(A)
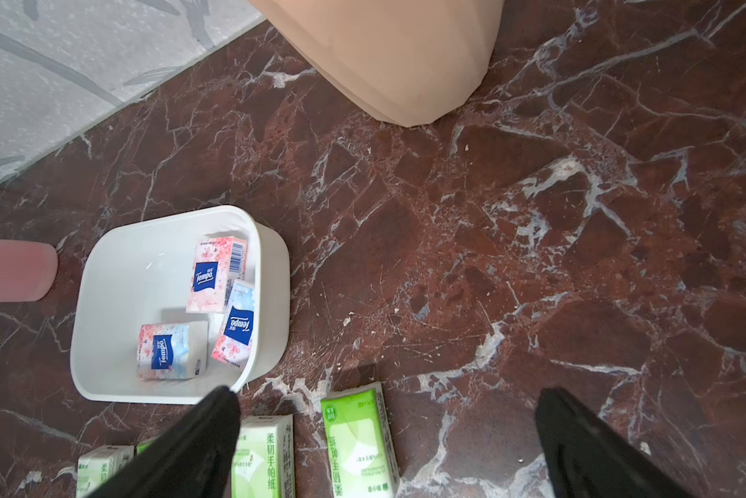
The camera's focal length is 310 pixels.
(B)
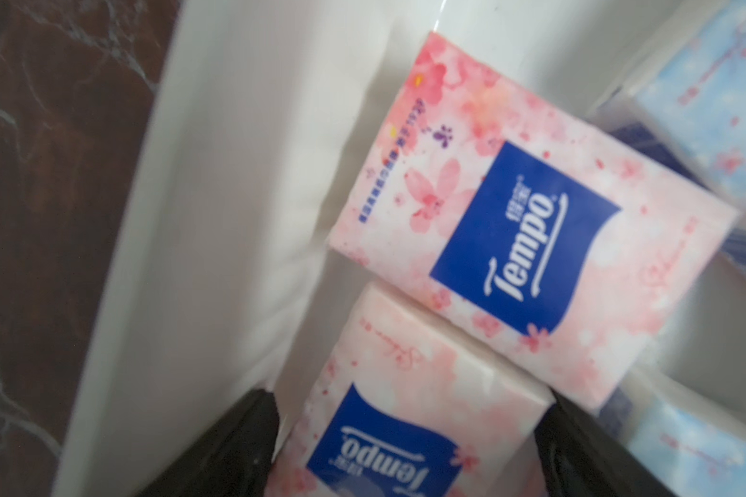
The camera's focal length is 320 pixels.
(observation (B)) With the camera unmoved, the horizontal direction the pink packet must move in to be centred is left.
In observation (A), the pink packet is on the left.
